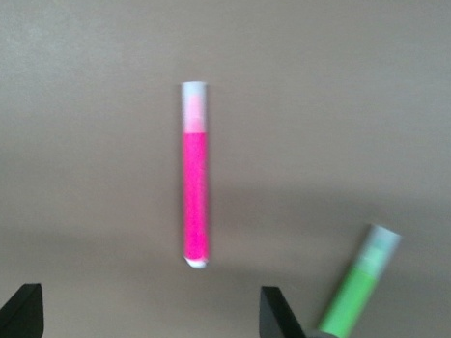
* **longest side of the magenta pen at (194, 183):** 132mm
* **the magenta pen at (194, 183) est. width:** 19mm
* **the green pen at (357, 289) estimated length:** 86mm
